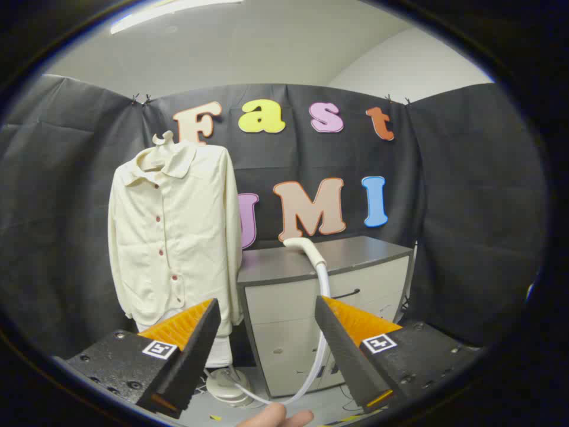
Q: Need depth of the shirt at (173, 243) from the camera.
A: It's 42.8 centimetres away.
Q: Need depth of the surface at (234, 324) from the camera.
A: It's 45.7 centimetres away.
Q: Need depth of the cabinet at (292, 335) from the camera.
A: It's 44.1 centimetres away.
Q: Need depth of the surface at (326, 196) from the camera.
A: It's 88.4 centimetres away.
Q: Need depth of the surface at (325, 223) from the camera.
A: It's 88.9 centimetres away.
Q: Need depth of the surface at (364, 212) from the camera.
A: It's 91.2 centimetres away.
